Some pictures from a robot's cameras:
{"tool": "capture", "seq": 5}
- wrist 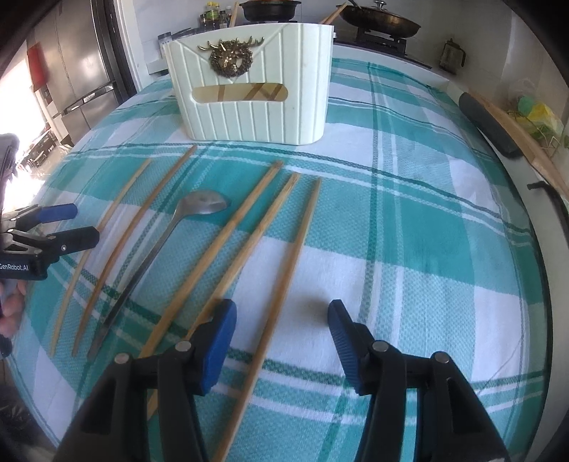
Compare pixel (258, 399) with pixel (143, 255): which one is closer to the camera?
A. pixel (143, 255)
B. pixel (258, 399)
B

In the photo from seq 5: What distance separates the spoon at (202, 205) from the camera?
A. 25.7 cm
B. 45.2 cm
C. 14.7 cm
C

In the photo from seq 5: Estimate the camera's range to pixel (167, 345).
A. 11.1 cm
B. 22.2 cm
A

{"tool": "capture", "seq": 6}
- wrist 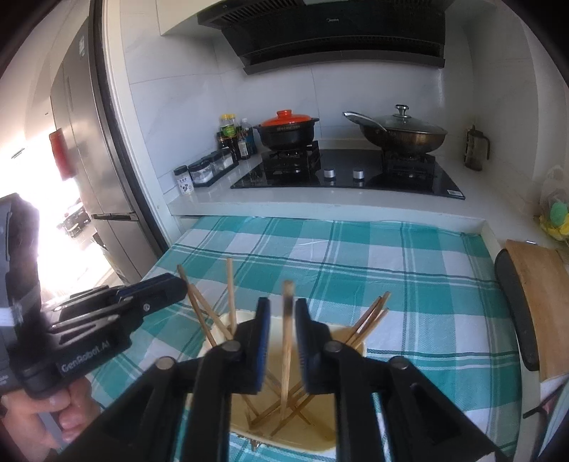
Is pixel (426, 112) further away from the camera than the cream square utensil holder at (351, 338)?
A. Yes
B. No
A

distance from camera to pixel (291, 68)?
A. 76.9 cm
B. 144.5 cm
A

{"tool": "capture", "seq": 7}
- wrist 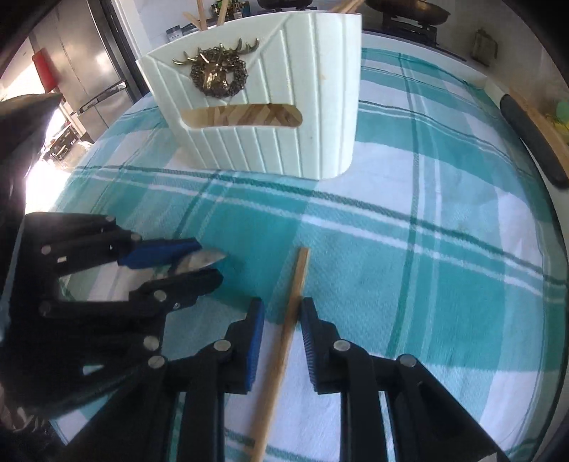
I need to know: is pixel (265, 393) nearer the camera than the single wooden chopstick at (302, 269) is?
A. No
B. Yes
B

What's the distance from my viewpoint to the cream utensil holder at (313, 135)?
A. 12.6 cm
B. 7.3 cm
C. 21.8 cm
A

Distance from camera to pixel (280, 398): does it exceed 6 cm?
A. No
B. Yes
B

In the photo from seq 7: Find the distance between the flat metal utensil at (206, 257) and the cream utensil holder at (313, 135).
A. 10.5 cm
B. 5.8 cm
A

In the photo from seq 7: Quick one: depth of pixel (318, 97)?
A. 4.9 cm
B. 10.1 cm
B

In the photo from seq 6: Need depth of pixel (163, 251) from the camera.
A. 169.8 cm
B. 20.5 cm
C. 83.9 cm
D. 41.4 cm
C

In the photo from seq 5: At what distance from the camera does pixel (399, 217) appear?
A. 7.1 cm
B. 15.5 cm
B

